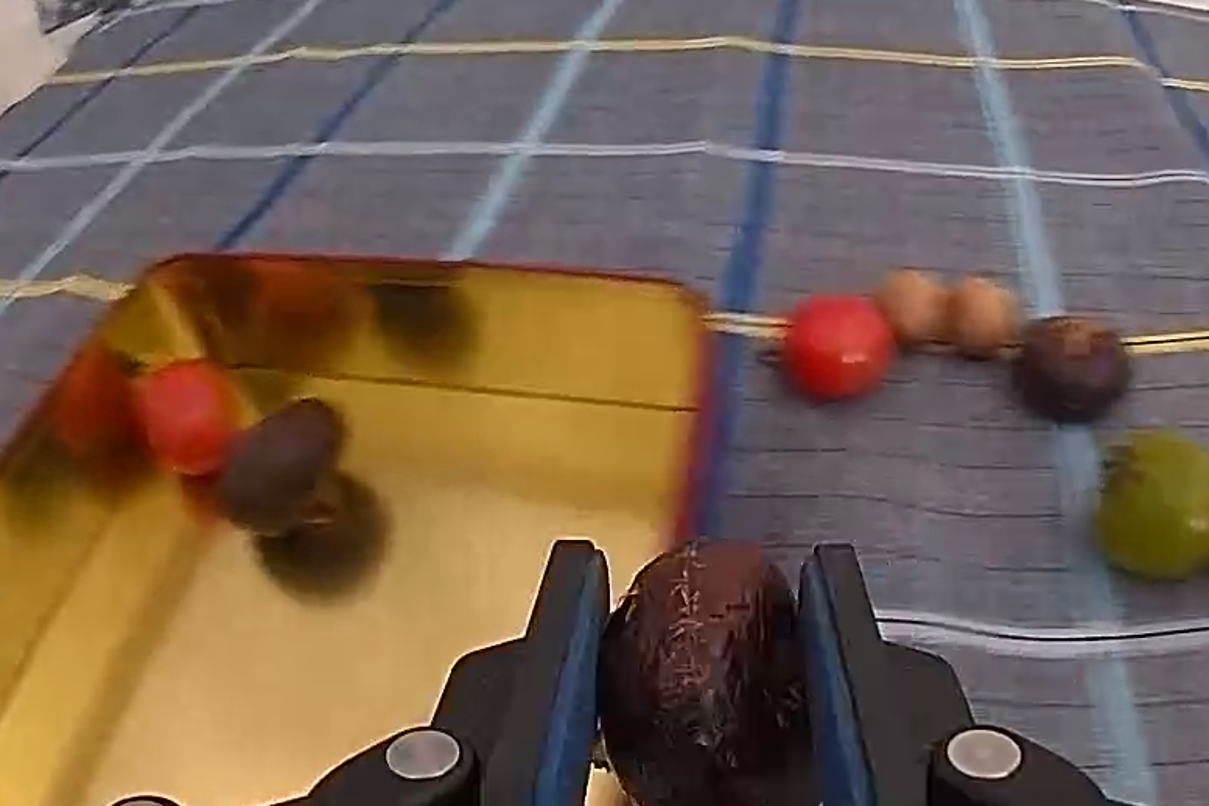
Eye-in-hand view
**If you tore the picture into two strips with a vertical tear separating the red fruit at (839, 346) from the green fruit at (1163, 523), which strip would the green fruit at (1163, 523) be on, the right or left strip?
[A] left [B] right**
B

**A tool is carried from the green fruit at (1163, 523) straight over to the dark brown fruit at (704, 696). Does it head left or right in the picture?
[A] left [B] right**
A

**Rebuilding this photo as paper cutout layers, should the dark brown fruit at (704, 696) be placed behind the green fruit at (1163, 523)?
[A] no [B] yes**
A

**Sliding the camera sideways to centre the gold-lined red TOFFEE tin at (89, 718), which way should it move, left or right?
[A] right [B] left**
B

